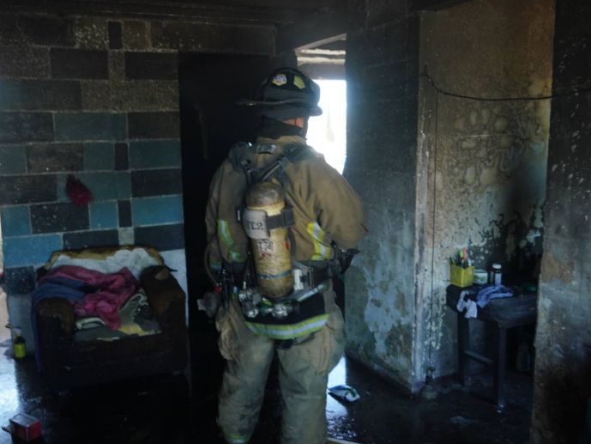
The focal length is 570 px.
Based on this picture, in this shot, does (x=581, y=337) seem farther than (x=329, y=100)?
No

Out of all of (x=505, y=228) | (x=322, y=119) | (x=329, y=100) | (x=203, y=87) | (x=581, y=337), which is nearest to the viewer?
(x=581, y=337)

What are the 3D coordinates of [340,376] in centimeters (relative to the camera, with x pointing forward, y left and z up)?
(410, -32, -110)

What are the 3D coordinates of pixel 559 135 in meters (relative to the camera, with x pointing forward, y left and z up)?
(2.61, -1.17, 0.39)

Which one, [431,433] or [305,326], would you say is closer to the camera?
[305,326]

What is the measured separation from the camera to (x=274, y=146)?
2748 mm

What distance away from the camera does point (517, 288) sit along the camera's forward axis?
12.1ft

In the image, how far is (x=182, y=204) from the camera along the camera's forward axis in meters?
4.94

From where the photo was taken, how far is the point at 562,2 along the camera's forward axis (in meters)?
2.55

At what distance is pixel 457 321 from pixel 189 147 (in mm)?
2885

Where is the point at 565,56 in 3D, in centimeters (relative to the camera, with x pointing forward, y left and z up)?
(255, -117, 72)

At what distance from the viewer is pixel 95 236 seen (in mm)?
4648

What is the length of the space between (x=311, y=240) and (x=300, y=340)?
1.59 ft

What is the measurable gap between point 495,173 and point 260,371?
6.85ft

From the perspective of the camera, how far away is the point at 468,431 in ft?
11.0

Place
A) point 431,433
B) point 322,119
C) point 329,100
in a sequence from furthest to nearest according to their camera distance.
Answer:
point 322,119 → point 329,100 → point 431,433

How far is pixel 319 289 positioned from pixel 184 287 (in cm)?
249

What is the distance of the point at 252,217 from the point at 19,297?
290 centimetres

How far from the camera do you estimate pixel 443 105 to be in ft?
11.7

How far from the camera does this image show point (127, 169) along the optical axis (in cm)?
467

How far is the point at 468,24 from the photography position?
3587 millimetres

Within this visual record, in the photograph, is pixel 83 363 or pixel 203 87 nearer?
pixel 83 363

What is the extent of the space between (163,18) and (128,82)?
0.58 metres
